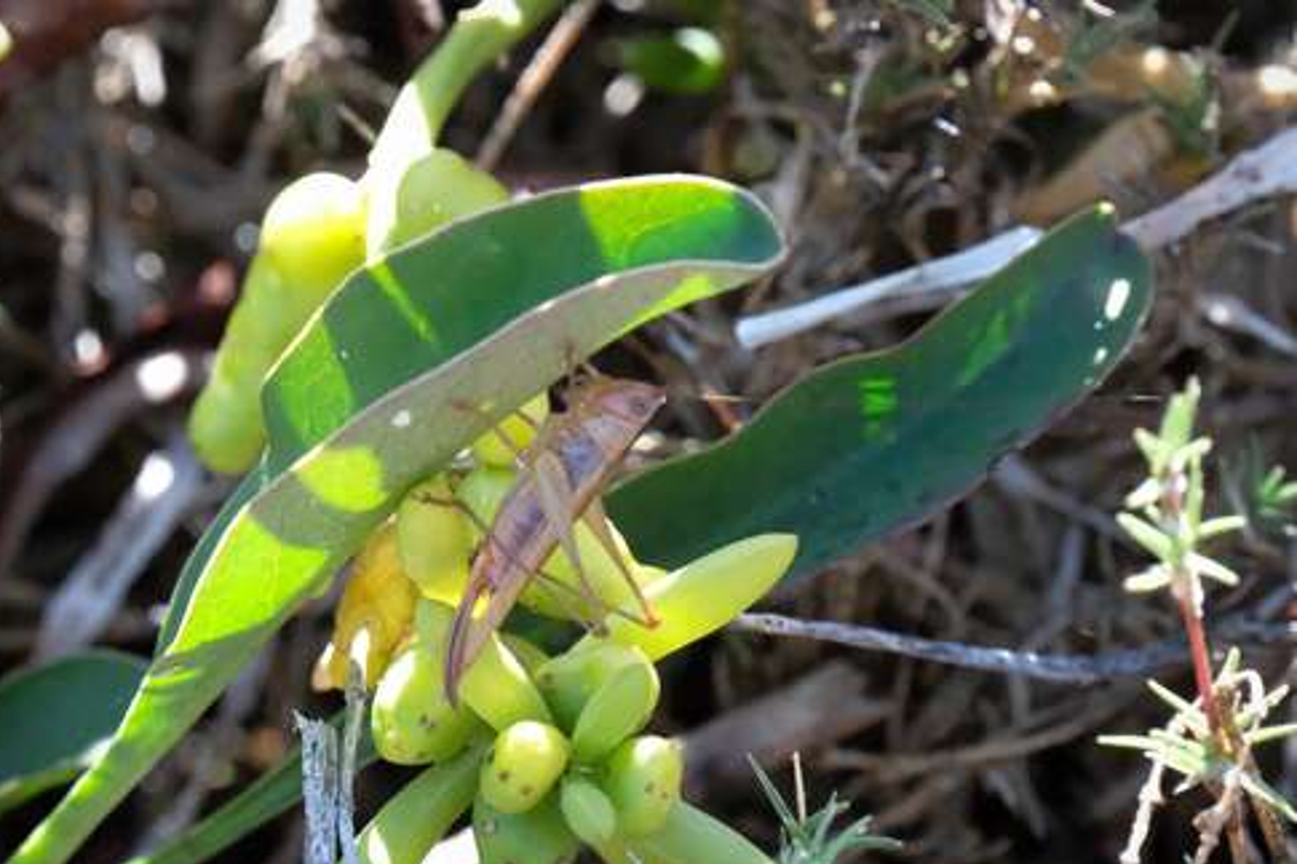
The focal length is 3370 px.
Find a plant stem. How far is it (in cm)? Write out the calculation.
Location: (1199, 656)
Endpoints: (1188, 576), (1218, 736)
Apparent size = sqrt((1218 - 1188)^2 + (736 - 576)^2) = 163 px
Actual size ≈ 1.3 cm
Distance = focal length * actual size / apparent size = 3370 * 1.3 / 163 = 26.9 cm
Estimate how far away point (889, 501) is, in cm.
30.8
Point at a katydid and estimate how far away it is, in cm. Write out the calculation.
Location: (552, 509)
Endpoints: (445, 686), (632, 381)
Apparent size = sqrt((632 - 445)^2 + (686 - 381)^2) = 358 px
Actual size ≈ 2.9 cm
Distance = focal length * actual size / apparent size = 3370 * 2.9 / 358 = 27.3 cm
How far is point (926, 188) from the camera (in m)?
0.35
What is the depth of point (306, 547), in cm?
27.5
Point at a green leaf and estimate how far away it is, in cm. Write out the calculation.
Location: (907, 413)
Endpoints: (640, 557), (1148, 274)
Apparent size = sqrt((1148 - 640)^2 + (557 - 274)^2) = 582 px
Actual size ≈ 5.3 cm
Distance = focal length * actual size / apparent size = 3370 * 5.3 / 582 = 30.7 cm
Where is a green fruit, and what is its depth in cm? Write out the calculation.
Location: (276, 308)
Endpoints: (207, 464), (338, 175)
Apparent size = sqrt((338 - 207)^2 + (464 - 175)^2) = 317 px
Actual size ≈ 2.8 cm
Distance = focal length * actual size / apparent size = 3370 * 2.8 / 317 = 29.8 cm
